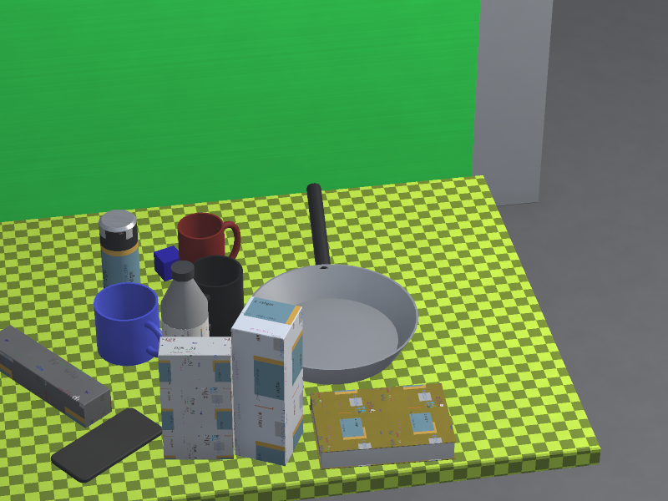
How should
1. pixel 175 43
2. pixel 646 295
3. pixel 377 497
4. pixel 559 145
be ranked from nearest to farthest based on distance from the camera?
1. pixel 175 43
2. pixel 377 497
3. pixel 646 295
4. pixel 559 145

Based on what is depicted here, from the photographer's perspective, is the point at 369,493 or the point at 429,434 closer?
the point at 429,434

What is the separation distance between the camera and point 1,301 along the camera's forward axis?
9.670ft

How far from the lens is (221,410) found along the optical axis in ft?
8.61

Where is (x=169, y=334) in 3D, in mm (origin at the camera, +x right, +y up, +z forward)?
(-217, -110, 2718)

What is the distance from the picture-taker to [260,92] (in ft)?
10.45

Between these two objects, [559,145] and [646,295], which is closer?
[646,295]

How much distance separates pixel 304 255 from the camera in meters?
3.04

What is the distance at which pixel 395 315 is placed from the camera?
2901 millimetres

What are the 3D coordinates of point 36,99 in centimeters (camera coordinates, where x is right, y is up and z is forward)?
(-45.0, 22.8, 312.2)

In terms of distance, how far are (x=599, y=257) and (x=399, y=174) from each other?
104.5 cm

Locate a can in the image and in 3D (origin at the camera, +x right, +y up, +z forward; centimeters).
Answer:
(119, 247), at (-29.8, 0.4, 287.7)

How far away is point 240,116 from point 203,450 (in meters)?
0.71

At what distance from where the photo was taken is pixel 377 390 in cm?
274.1

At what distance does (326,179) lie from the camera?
3.30 meters

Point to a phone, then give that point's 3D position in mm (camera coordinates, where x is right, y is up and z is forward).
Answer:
[106,445], at (-295, -253, 2682)

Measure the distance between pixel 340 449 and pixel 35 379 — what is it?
1.410 feet

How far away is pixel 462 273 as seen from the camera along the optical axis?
300.5 centimetres

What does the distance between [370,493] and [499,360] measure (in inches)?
35.17
